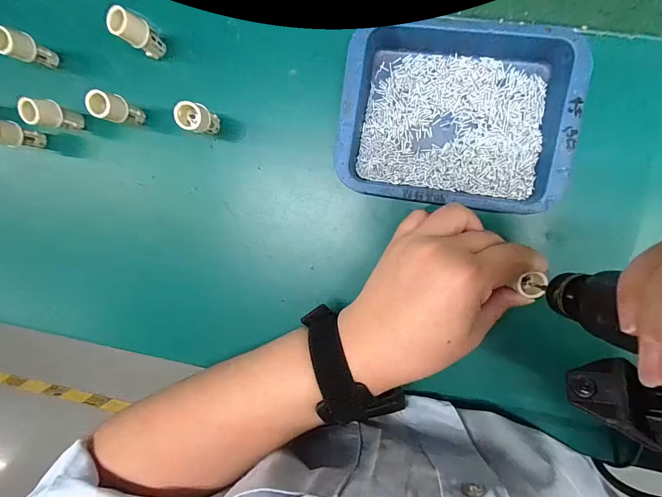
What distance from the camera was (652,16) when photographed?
0.224 meters

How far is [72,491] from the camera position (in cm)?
19.4

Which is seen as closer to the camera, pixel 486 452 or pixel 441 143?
pixel 486 452

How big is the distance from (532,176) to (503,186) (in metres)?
0.020

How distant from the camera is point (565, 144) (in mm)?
218

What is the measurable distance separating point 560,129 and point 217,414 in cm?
29.3

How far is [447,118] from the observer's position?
246 millimetres

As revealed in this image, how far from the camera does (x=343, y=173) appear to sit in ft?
0.796

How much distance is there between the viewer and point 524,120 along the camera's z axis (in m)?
0.238

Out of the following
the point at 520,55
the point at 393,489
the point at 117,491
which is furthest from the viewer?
the point at 520,55

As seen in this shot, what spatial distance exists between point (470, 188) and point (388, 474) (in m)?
0.196

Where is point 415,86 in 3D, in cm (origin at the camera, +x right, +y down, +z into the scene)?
(6.4, -12.0, 24.7)

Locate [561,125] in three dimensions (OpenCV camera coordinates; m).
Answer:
(0.154, -0.081, 0.218)

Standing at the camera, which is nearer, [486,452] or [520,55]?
[486,452]

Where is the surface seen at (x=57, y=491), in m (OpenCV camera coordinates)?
(-0.160, 0.143, 0.194)

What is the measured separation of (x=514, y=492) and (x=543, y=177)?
192mm

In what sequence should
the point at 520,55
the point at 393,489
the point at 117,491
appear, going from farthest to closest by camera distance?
the point at 520,55
the point at 117,491
the point at 393,489

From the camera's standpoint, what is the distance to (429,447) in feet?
0.710

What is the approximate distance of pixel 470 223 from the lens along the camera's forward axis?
22.0 cm

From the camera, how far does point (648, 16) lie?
0.736 feet

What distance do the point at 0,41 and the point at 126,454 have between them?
30.9 cm

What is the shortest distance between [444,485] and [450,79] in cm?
25.8
